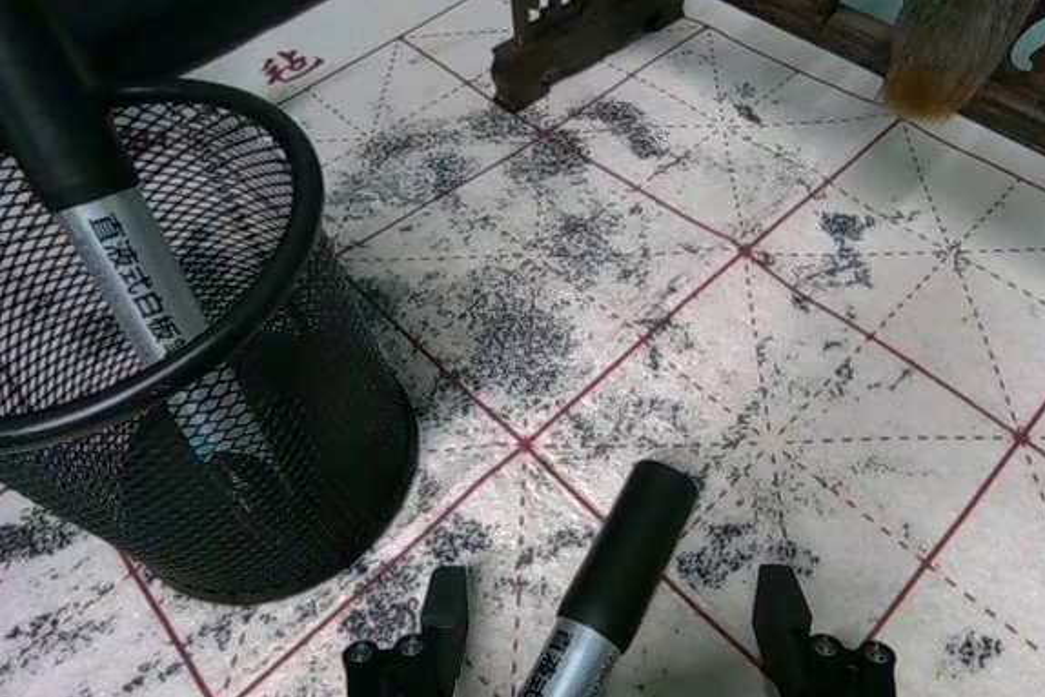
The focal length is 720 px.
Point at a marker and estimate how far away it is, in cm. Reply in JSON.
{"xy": [612, 588], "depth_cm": 16.9}
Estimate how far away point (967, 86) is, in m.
0.180
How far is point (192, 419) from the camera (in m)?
0.125
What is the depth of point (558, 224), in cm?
25.4
